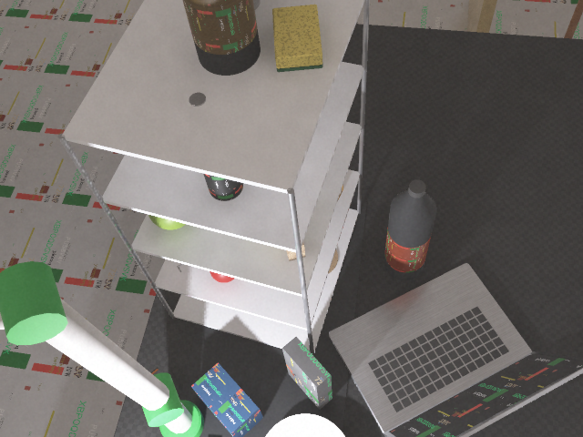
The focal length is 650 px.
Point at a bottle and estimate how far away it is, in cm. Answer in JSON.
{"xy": [409, 231], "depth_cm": 122.9}
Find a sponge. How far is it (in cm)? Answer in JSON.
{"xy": [297, 38], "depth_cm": 87.3}
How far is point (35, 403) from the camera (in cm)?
201.6
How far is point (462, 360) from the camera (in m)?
1.305
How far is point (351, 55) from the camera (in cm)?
175.9
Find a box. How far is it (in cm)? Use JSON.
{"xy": [228, 401], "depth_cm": 123.0}
